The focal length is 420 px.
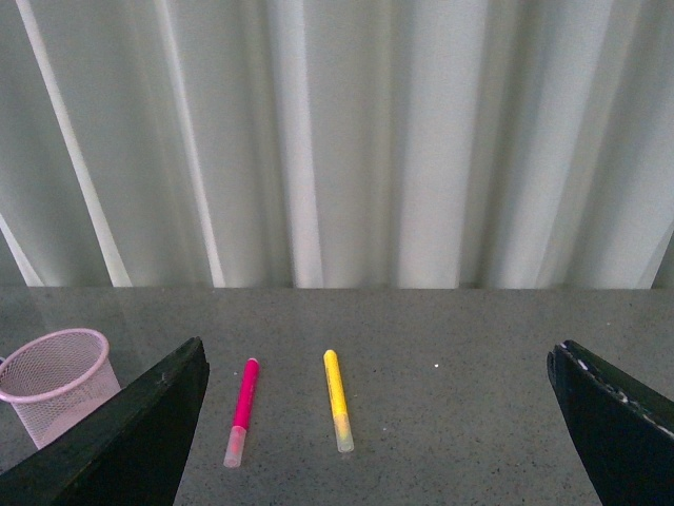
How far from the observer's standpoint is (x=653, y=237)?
57.3cm

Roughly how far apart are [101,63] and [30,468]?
57.8 centimetres

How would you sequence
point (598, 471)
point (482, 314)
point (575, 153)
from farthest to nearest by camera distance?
point (482, 314) → point (575, 153) → point (598, 471)

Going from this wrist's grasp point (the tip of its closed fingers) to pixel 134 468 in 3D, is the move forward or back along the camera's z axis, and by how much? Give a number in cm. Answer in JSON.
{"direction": "back", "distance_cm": 2.8}

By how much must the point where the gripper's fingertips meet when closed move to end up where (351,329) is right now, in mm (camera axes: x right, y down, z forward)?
(10, 73, 460)

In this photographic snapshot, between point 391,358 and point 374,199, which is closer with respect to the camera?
point 391,358

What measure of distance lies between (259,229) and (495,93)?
0.374m

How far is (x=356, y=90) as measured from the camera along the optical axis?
1.682ft

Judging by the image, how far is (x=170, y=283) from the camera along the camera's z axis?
27.83 inches

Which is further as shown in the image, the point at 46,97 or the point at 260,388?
the point at 46,97

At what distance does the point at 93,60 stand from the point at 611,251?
2.441 ft

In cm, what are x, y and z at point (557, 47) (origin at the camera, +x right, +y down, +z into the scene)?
(24.9, -23.8, 47.0)

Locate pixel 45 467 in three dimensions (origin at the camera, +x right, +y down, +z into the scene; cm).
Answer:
(-4.3, 3.1, 6.2)

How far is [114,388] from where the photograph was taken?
0.399 meters

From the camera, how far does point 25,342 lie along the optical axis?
555mm

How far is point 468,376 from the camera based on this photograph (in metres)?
0.478

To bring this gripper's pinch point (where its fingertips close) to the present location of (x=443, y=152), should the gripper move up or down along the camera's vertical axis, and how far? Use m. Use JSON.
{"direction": "up", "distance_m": 0.156}

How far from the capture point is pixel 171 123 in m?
0.583

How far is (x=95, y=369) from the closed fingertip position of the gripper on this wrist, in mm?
344

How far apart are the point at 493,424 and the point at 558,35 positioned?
1.409ft

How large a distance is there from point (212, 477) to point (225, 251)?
12.90 inches

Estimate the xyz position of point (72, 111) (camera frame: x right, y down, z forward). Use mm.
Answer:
(-326, -180, 509)

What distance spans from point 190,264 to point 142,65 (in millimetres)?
310

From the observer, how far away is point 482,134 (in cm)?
54.1

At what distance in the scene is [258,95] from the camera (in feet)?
1.785

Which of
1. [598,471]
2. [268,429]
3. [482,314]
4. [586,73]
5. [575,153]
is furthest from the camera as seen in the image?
[482,314]

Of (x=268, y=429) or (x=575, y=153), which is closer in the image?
(x=268, y=429)
